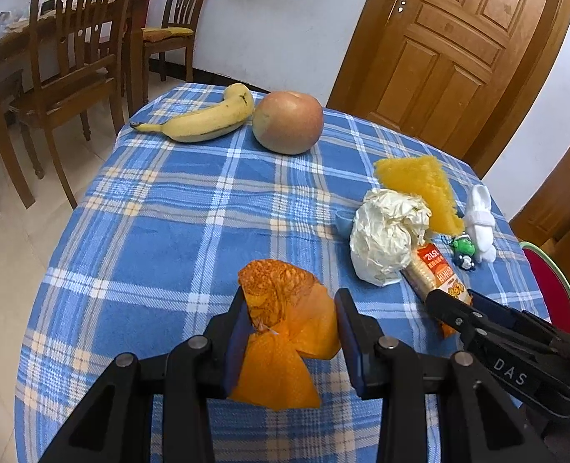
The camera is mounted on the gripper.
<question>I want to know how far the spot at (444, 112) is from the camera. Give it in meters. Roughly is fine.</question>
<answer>Roughly 1.18 m.</answer>
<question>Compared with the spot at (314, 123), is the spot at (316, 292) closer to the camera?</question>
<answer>Yes.</answer>
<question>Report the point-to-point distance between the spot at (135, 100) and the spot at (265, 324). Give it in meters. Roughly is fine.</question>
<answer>approx 1.36 m</answer>
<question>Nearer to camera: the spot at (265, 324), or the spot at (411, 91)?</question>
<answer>The spot at (265, 324) is nearer.</answer>
